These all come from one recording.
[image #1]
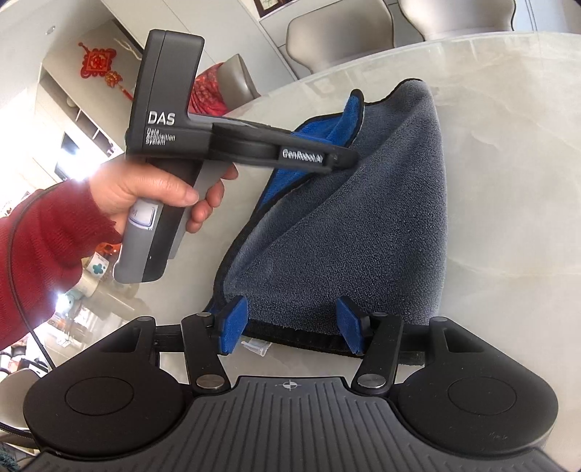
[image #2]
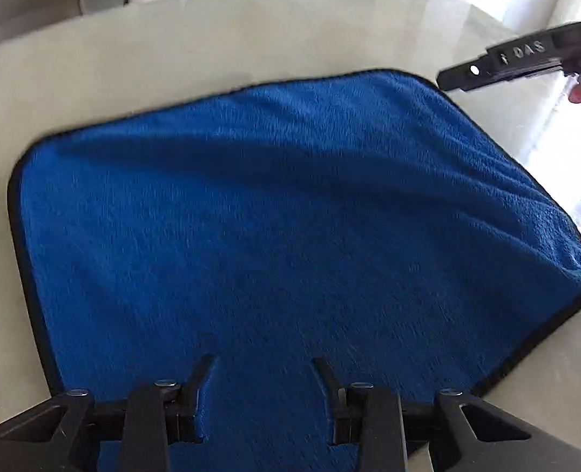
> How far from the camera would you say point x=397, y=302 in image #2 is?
0.203 m
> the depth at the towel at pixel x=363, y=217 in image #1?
0.181 m
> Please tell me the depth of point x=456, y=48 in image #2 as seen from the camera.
0.434 m
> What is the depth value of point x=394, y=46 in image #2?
0.402 m
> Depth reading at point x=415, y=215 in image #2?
0.242 m
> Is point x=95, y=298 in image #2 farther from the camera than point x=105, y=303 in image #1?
No
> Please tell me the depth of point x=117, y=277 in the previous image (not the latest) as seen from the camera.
0.184 m
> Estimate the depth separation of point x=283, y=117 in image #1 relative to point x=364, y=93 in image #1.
0.087 m
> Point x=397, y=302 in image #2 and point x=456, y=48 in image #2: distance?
0.388 m
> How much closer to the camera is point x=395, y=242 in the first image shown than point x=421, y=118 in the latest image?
0.155 m
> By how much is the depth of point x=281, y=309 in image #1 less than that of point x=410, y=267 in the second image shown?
0.046 m
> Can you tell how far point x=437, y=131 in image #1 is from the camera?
0.190 m
